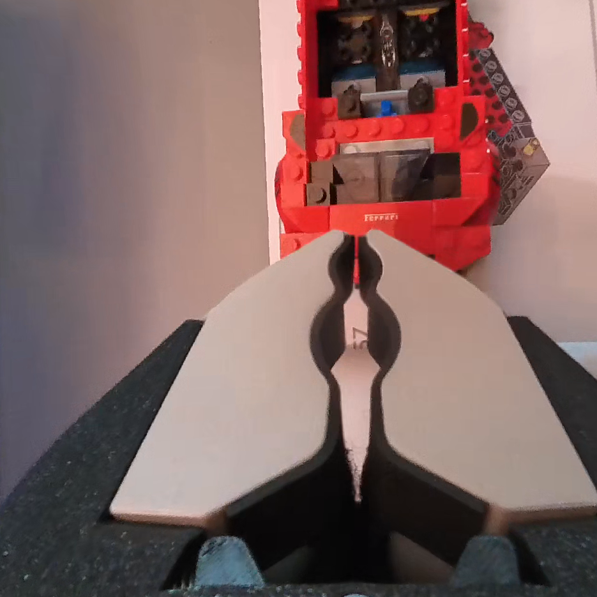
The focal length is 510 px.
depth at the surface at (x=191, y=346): 9 centimeters
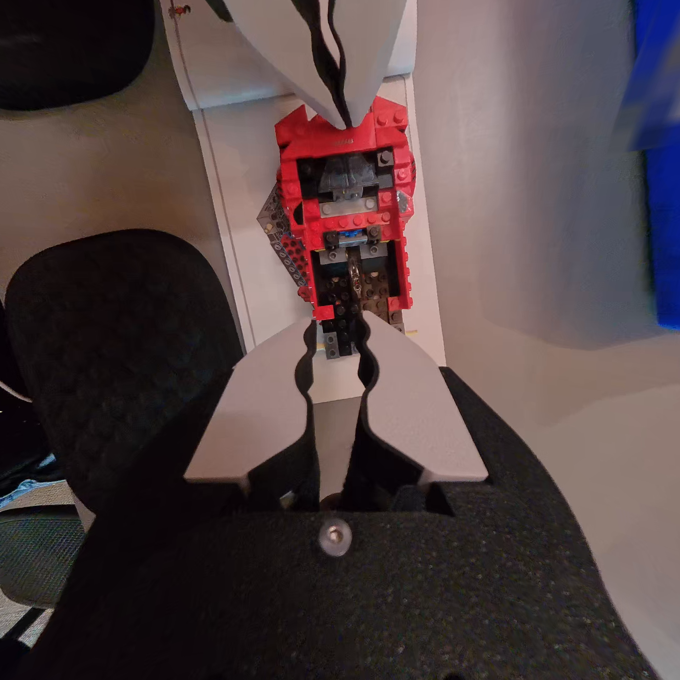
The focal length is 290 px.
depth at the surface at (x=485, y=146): 17 centimeters
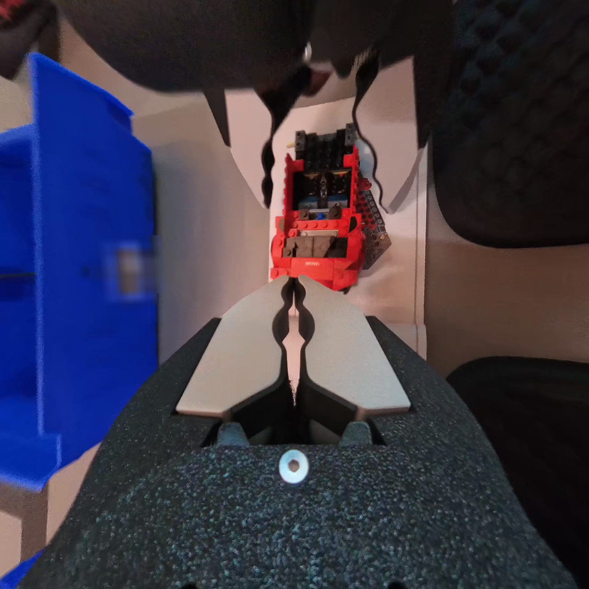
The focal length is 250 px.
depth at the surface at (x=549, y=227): 15 centimeters
